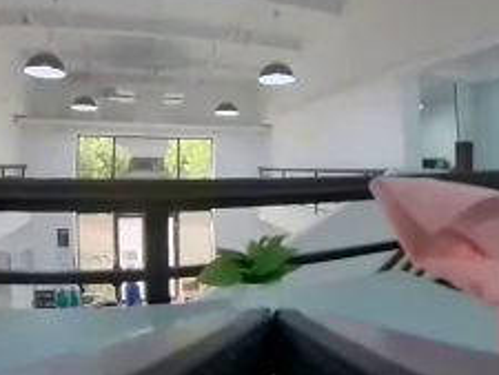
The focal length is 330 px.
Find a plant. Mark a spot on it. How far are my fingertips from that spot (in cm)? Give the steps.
Where the fingertips would meet: pixel (290, 298), depth ~ 11.0 cm
Plant: pixel (265, 262), depth ~ 57.3 cm
Forward = object depth - fingertip depth = 57.3 - 11.0 = 46.3 cm
Right of the fingertips ~ -1.3 cm
Down from the fingertips ~ 15.6 cm
Distance = sqrt(forward**2 + right**2 + down**2) = sqrt(46.3**2 + (-1.3)**2 + 15.6**2) = 48.9 cm
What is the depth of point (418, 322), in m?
0.572
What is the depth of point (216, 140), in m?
6.872
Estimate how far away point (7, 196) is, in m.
0.652
